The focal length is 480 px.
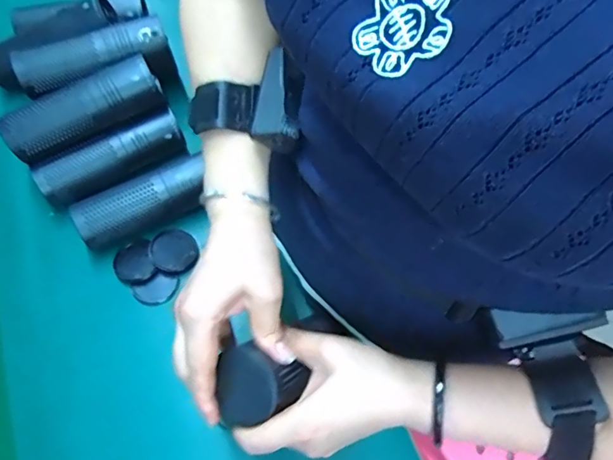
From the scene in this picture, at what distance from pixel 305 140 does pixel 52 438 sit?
15.96 inches

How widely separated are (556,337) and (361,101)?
21.4 cm

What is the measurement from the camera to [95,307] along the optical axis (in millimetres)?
514

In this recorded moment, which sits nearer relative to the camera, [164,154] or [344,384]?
[344,384]

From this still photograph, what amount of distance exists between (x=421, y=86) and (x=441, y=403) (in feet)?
0.701

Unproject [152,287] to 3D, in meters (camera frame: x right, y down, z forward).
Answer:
(-0.163, 0.061, 0.509)

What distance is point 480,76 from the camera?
0.537ft

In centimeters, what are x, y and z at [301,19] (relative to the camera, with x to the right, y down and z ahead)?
(-0.2, -8.8, 20.2)

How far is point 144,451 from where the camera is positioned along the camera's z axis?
478 mm

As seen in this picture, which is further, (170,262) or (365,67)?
(170,262)

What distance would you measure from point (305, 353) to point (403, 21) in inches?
9.09

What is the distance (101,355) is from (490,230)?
0.455m

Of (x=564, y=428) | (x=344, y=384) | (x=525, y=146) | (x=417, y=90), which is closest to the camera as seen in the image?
(x=525, y=146)

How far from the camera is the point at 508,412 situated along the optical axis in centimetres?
28.7

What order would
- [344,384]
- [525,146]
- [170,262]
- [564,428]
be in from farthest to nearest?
1. [170,262]
2. [344,384]
3. [564,428]
4. [525,146]

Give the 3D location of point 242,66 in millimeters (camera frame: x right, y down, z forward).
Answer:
(-45, -116, 342)

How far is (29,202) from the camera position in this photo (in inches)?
21.78

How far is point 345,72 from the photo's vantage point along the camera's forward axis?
0.192 metres

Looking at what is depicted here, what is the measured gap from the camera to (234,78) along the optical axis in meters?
0.340

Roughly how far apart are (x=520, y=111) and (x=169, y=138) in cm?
46.3

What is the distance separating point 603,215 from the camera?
152mm

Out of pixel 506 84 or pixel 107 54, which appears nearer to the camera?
pixel 506 84

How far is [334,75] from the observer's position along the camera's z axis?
0.196 metres
